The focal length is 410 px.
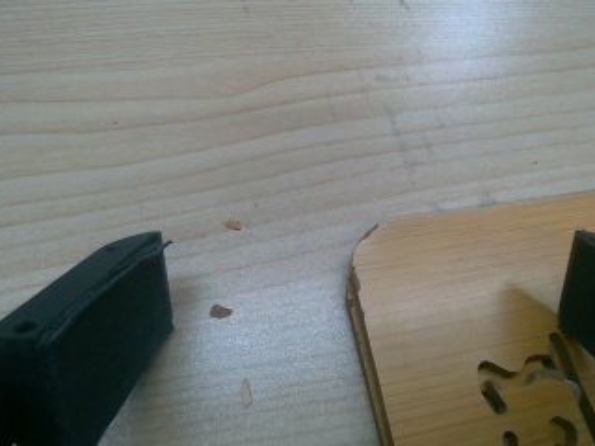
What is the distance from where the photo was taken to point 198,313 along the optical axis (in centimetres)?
10.2

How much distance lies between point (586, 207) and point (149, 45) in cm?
15.0

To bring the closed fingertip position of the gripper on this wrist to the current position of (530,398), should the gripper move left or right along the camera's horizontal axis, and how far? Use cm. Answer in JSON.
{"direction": "right", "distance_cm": 3.4}

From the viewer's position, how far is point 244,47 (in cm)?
14.6

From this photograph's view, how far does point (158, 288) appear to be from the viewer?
0.268 ft

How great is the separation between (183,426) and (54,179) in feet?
0.253

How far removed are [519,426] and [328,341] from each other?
0.045 metres

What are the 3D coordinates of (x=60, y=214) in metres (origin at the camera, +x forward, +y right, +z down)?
(0.113, -0.064, -0.002)

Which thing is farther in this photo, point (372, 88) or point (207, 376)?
point (372, 88)

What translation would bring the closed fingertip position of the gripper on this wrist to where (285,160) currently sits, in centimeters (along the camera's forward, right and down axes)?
(1.1, -2.0, -2.6)

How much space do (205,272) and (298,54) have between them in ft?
0.283

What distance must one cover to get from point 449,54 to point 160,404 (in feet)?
0.483

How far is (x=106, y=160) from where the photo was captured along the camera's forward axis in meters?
0.121

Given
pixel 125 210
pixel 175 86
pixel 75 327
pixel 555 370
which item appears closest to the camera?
pixel 75 327

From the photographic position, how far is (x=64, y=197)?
4.55 inches

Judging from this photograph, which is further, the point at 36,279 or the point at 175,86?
the point at 175,86

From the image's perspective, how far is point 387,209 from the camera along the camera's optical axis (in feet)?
0.383

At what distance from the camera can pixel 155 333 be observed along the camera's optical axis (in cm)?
8.2

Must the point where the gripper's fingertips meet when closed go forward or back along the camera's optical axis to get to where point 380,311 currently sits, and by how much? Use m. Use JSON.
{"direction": "back", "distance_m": 0.019}

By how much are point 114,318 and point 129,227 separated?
0.049 m

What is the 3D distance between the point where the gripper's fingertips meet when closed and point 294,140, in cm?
4.0

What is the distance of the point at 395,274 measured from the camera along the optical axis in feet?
0.321

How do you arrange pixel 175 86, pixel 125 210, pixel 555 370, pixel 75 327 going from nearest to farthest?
pixel 75 327, pixel 555 370, pixel 125 210, pixel 175 86

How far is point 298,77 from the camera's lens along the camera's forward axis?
14.0 centimetres

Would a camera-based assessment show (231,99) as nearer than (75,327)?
No

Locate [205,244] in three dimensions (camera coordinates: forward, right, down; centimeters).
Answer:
(11.0, -2.5, 0.6)

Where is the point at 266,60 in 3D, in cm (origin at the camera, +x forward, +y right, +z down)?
(14.3, -1.1, -5.7)
